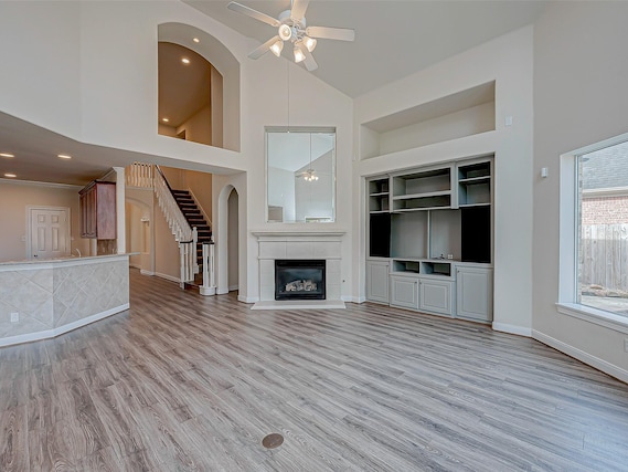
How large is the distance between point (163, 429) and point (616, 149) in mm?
5058

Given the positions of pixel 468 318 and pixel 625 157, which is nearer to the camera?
pixel 625 157

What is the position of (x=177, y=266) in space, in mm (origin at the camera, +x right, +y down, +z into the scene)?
(-4145, 937, 8630)

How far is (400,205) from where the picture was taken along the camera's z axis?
5.75 meters

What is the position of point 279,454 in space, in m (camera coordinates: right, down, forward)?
(-0.22, 1.43, 1.86)

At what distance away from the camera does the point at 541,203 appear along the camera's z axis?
3.80 m

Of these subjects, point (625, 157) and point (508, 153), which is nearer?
point (625, 157)

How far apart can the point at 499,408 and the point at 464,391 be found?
0.97 ft

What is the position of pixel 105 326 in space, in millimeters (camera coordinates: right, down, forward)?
(-3278, 1424, 4488)

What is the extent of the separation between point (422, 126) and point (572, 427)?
5080 millimetres

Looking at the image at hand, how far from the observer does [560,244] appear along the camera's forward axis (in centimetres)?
355

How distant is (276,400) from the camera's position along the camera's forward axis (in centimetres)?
247

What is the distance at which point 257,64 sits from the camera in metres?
5.90

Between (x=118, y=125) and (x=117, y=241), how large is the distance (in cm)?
227

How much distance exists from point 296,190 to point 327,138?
1.31 meters

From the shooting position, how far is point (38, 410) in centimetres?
236

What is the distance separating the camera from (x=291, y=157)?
6111 mm

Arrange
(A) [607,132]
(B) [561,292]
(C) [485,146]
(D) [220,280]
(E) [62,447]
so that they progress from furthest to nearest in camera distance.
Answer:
(D) [220,280] → (C) [485,146] → (B) [561,292] → (A) [607,132] → (E) [62,447]

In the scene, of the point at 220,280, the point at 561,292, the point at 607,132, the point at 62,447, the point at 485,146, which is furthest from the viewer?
the point at 220,280

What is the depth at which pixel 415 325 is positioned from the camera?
448 centimetres

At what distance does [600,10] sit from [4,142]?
7.18 m

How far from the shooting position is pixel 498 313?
4244 millimetres
